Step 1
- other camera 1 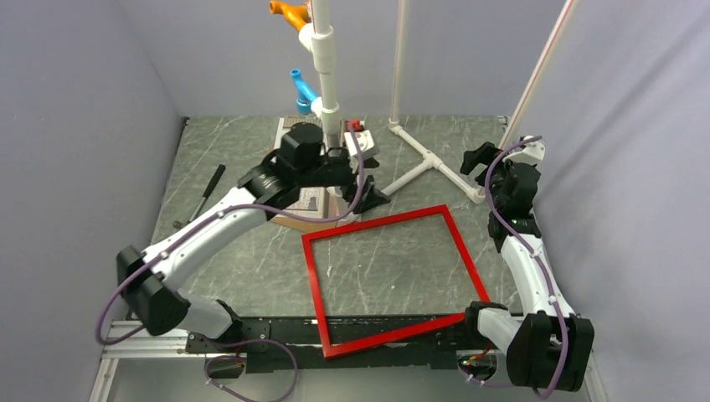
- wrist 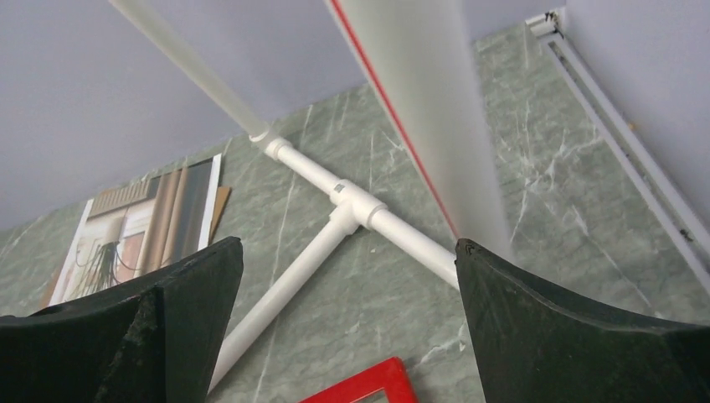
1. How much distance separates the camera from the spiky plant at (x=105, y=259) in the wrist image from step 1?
0.562 meters.
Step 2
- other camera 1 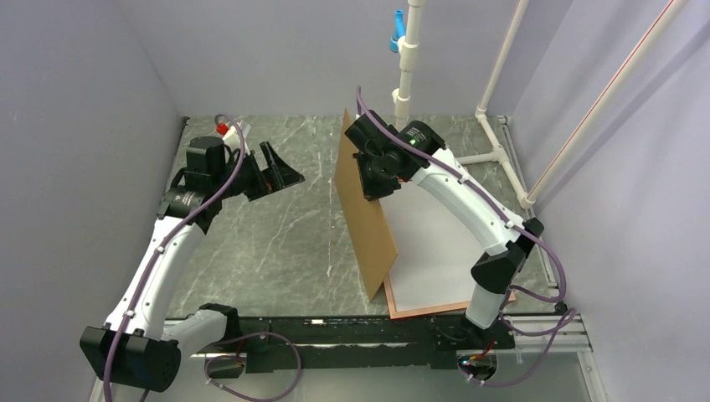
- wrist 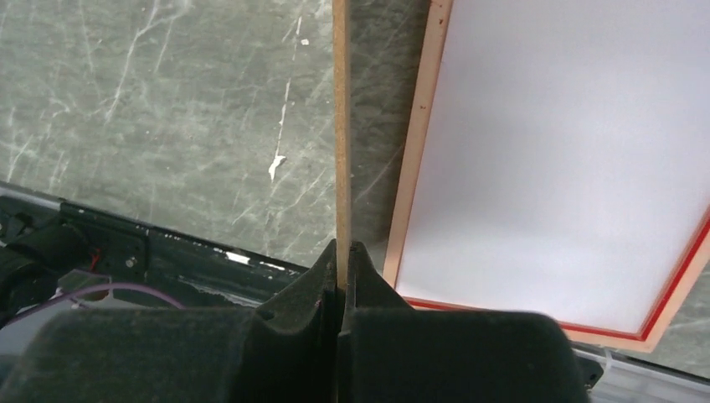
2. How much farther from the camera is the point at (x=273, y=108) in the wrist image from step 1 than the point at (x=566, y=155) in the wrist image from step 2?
0.201 meters.
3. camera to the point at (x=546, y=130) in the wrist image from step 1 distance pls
0.402 meters.
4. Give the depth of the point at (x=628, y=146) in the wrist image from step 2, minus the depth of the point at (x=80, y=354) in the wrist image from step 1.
0.298 meters.
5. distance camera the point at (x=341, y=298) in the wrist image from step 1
0.393 meters.
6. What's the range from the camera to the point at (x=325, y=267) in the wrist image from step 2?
0.106 meters.
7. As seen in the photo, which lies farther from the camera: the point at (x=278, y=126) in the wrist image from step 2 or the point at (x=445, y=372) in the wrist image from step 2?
The point at (x=278, y=126) in the wrist image from step 2.
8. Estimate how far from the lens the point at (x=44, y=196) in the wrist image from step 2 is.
0.457 meters.
